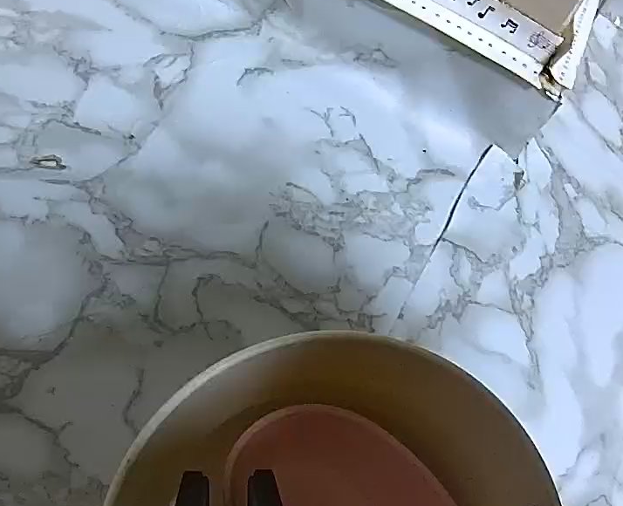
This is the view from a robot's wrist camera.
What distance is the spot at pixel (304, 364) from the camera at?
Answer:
157mm
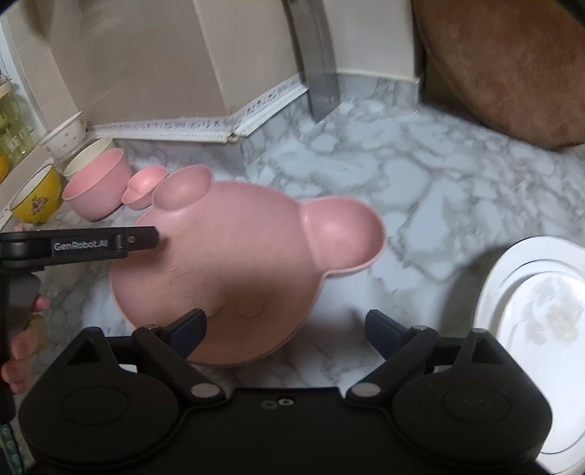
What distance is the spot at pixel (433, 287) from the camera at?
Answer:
185mm
